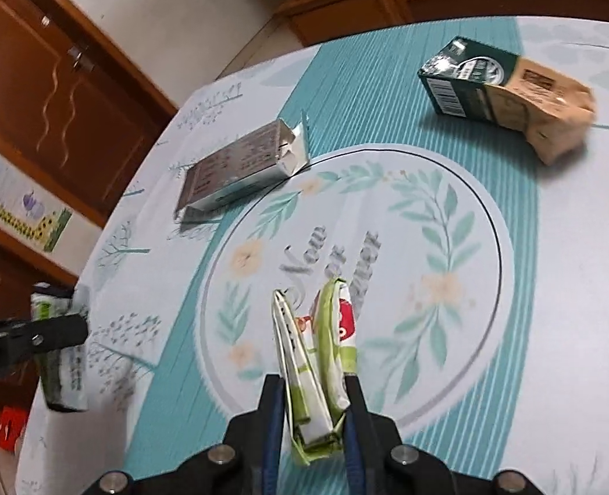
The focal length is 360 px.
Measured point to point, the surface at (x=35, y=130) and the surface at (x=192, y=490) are 2.173 m apart.
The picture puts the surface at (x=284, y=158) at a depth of 0.257 m.
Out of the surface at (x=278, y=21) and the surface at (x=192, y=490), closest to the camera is the surface at (x=192, y=490).
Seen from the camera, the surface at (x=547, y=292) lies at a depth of 0.136 m.
